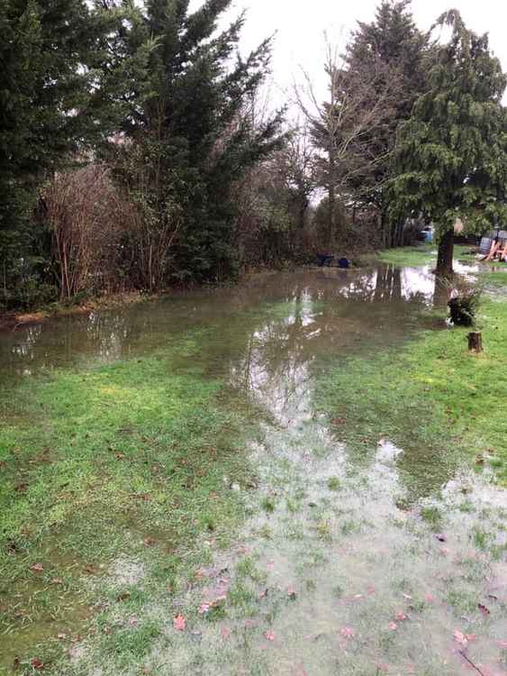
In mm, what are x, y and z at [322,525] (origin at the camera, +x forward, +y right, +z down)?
(3703, 503, 1361)

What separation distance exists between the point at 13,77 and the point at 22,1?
974mm

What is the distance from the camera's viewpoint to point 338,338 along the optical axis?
9.42 meters

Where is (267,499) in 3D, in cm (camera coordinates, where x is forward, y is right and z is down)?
(401, 11, 127)

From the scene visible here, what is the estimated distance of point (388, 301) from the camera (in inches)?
533

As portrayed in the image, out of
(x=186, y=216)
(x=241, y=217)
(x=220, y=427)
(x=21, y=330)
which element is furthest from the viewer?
(x=241, y=217)

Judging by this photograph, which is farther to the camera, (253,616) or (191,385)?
(191,385)

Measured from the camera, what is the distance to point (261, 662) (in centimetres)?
255

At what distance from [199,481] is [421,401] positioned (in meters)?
3.18

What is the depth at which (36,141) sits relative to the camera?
270 inches

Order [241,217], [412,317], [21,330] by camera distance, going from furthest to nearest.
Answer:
1. [241,217]
2. [412,317]
3. [21,330]

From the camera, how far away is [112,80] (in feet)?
23.8

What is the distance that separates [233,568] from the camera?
3.23 m

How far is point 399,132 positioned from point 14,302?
12572mm

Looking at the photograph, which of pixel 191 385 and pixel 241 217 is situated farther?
pixel 241 217

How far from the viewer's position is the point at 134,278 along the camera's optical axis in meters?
12.8

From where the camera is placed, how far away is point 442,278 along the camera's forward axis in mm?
14383

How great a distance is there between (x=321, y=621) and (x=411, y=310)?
1030 cm

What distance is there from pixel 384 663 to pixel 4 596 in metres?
2.13

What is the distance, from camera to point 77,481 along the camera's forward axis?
414cm

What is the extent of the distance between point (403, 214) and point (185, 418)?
13.2 m

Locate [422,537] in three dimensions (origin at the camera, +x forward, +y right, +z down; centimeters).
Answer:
(361, 120, 141)

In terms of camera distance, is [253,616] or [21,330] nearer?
[253,616]
